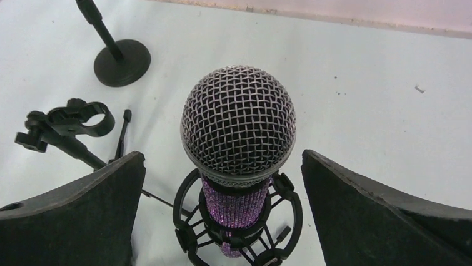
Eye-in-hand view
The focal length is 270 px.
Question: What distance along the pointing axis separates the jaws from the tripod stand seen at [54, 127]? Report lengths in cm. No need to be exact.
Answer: 7 centimetres or so.

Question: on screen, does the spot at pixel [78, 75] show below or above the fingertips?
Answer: The spot at pixel [78, 75] appears above the fingertips in the 2D image.

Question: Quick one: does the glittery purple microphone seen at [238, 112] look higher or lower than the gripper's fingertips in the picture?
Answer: The glittery purple microphone seen at [238, 112] is higher in the picture.

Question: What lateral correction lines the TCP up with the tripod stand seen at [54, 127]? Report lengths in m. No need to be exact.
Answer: 0.15 metres left, approximately.

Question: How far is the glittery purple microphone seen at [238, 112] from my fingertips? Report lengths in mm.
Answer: Approximately 52 millimetres.

